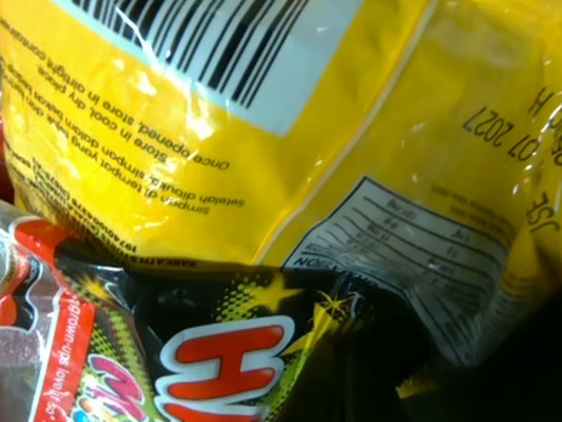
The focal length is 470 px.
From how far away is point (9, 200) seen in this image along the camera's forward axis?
98mm

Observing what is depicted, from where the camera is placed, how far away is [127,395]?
0.299ft

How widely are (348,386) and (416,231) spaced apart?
2.6 centimetres

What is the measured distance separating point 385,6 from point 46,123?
0.169ft

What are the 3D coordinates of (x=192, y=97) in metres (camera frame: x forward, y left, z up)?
(0.061, 0.011, 0.014)

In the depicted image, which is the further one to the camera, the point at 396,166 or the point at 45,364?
the point at 45,364

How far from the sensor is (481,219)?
6.7 centimetres

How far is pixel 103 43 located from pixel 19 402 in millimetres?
79

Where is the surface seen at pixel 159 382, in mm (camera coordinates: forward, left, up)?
(86, 21, -31)

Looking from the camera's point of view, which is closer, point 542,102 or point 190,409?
point 542,102

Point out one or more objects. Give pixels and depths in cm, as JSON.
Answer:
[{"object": "yellow packet", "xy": [311, 132], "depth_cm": 6.1}, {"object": "black packet", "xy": [212, 361], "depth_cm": 8.3}]

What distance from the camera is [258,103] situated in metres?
0.060

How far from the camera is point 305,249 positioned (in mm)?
73

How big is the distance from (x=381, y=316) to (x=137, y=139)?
0.162ft

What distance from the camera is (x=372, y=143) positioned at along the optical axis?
2.42 inches

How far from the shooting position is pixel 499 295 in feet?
0.250

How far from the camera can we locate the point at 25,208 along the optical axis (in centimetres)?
8.8
